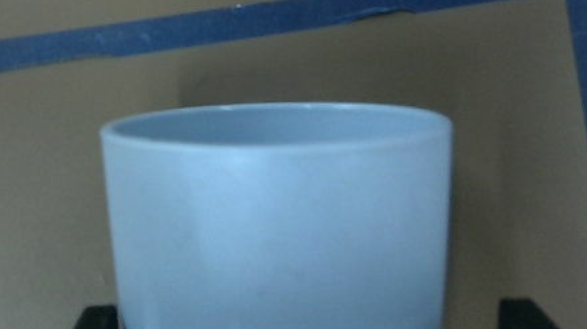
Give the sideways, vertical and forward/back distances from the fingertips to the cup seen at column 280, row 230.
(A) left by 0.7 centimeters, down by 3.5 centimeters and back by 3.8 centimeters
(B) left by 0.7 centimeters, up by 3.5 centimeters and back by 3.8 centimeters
(B)

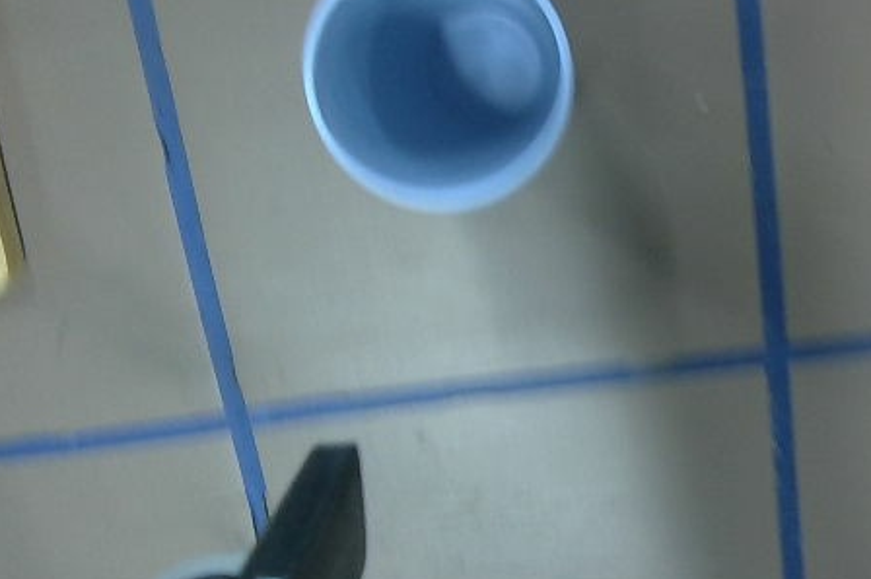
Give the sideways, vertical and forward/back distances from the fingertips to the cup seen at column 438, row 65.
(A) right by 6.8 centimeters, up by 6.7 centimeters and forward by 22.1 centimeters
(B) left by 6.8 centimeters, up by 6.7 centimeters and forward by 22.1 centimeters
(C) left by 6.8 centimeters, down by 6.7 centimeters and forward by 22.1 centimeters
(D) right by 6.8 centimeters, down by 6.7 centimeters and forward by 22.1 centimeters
(B)

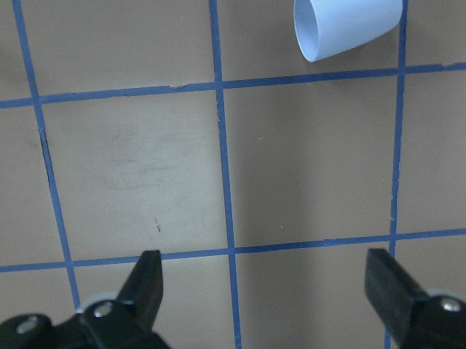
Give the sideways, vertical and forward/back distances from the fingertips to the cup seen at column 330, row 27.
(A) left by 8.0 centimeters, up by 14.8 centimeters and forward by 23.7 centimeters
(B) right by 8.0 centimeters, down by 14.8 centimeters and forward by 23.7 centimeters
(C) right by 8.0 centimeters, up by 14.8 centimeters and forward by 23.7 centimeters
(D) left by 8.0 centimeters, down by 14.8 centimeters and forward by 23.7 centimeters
(C)

